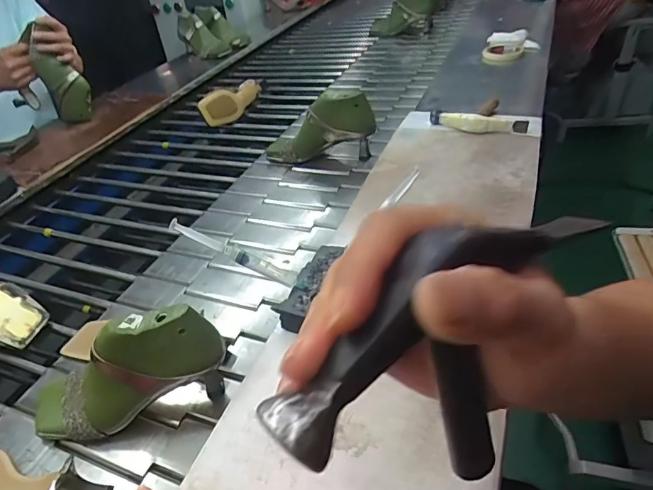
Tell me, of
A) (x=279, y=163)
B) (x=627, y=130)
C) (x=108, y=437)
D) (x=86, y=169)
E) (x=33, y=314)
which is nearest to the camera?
(x=108, y=437)

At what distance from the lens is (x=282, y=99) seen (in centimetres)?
132.4

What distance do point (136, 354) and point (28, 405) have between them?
21.7 centimetres

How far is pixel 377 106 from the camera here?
117.0cm

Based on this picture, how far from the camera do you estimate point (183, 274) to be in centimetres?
71.5

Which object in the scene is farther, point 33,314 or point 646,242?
point 646,242

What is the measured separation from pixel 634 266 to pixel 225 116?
3.278 feet

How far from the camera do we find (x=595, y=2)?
1877mm

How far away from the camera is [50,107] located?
4.181 feet

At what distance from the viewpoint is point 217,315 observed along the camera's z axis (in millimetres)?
637

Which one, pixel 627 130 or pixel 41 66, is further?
pixel 627 130

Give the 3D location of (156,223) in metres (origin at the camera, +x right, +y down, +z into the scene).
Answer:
(-0.317, -0.041, 0.846)

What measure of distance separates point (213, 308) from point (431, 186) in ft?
1.231

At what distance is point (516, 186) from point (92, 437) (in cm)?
65.7

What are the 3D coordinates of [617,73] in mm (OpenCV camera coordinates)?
(1273, -751, 2159)

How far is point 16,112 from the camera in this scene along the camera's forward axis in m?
1.211

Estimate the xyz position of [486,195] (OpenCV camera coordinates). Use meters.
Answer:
(0.232, -0.072, 0.699)

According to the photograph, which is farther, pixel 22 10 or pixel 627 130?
pixel 627 130

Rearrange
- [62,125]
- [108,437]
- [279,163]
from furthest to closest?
[62,125], [279,163], [108,437]

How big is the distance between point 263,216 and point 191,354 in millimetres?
403

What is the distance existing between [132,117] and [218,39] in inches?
20.54

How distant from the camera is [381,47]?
1629mm

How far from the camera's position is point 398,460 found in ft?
1.257
